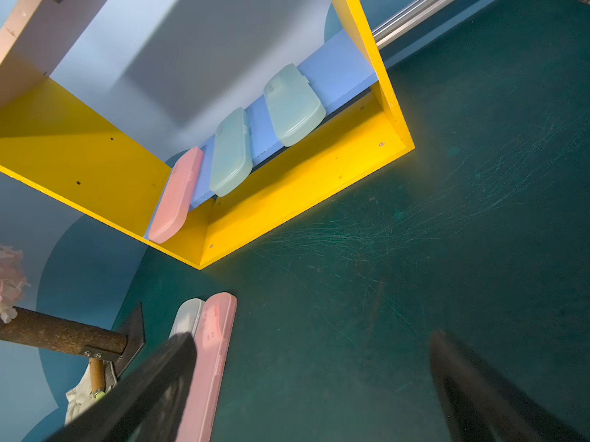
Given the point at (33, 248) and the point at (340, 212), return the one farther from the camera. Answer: the point at (33, 248)
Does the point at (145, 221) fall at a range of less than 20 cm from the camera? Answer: no
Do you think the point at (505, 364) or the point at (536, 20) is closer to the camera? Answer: the point at (505, 364)
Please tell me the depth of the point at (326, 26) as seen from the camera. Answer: 50.0 cm
